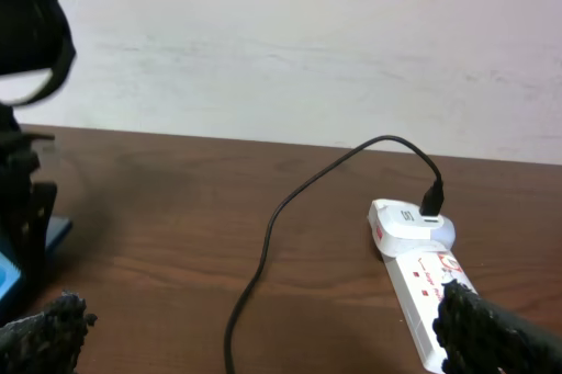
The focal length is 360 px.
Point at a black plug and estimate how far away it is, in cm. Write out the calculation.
Location: (434, 197)
Opposite edges: (428, 215), (440, 179)
Span in pixels = √((440 − 428)² + (215 − 179)²) = 38 px
Actual span ≈ 3.4 cm
Depth = focal length × actual span / span in pixels = 360 × 3.4 / 38 = 32.2 cm
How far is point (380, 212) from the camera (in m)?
0.358
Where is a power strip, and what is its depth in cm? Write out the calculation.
Location: (414, 237)
Opposite edges: (397, 292), (460, 267)
Span in pixels = √((460 − 397)² + (292 − 267)²) = 68 px
Actual span ≈ 6.4 cm
Depth = focal length × actual span / span in pixels = 360 × 6.4 / 68 = 33.9 cm
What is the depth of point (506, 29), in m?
0.498
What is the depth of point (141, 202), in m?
0.441
